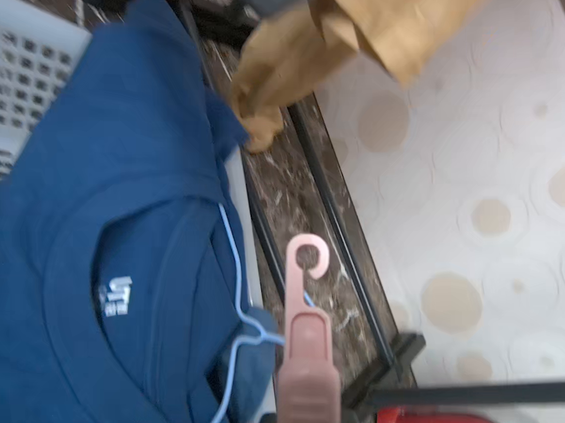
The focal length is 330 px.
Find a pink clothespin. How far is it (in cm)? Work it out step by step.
Position in the image: (307, 381)
Opposite edges: (277, 385), (340, 385)
Apparent span = 340 − 277 = 63 px
Actual span ≈ 1.4 cm
Depth = focal length × actual span ÷ apparent span = 330 × 1.4 ÷ 63 = 7.3 cm
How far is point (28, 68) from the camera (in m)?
0.243
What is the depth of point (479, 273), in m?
0.558
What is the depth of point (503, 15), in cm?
48.5
